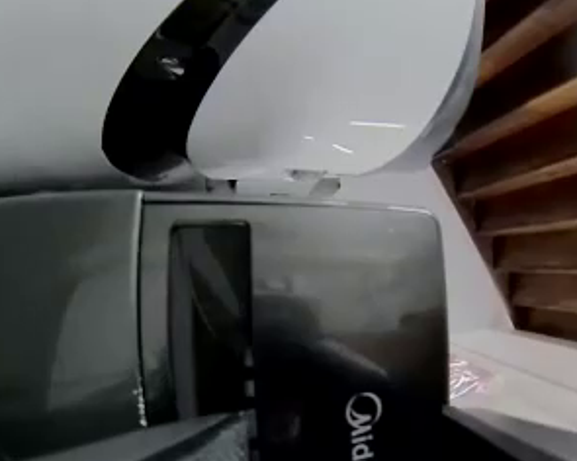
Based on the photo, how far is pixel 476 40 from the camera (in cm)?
31.2

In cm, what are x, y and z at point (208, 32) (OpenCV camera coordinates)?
(-8.2, -19.4, 26.8)

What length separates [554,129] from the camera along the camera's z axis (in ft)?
2.992

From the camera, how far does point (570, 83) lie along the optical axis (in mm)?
712

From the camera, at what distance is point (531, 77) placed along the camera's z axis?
883mm

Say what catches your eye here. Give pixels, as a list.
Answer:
- big round white machine (0, 51)

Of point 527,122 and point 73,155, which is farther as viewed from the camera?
point 527,122

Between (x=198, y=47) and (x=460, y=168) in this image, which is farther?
(x=460, y=168)

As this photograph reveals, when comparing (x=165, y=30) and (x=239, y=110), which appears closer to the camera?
(x=165, y=30)

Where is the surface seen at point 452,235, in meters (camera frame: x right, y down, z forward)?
(0.977, 0.010, 1.596)

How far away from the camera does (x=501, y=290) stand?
5.136ft

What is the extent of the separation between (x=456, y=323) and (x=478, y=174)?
92.9cm

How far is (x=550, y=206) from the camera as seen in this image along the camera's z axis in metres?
1.056

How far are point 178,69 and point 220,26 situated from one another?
0.189 ft

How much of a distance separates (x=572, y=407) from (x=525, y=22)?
2088 millimetres

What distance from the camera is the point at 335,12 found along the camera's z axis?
0.911 ft

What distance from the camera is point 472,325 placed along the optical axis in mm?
1609

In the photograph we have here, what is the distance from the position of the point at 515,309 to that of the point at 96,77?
223.7cm
